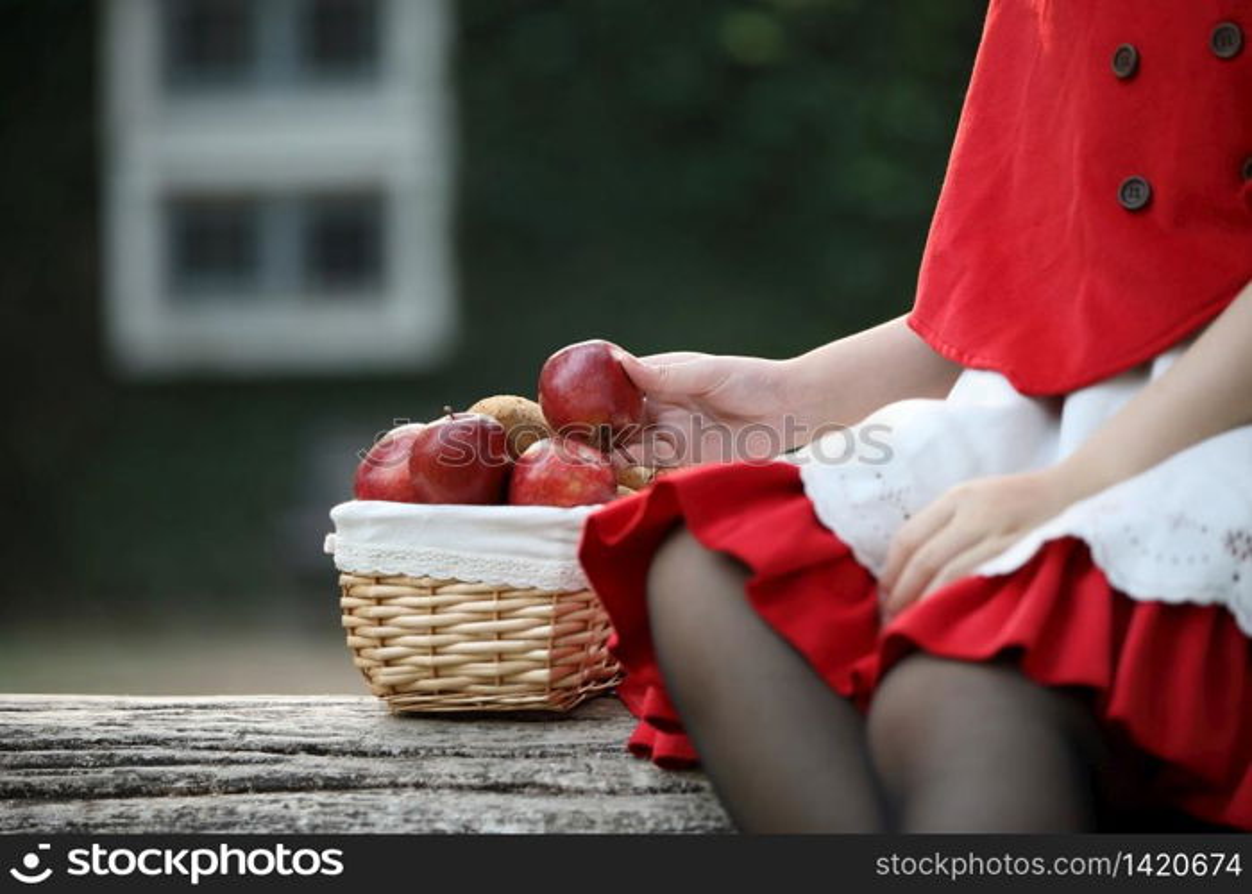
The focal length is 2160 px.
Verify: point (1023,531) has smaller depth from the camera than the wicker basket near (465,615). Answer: Yep.
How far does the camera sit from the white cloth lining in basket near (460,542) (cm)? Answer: The depth is 143.3 cm.
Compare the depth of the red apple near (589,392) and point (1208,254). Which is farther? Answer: The red apple near (589,392), it's more distant.
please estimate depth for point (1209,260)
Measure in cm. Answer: The depth is 124.4 cm.
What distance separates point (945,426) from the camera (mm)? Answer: 1260 mm, roughly.
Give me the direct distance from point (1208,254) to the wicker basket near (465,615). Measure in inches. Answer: It comes to 21.1 in.
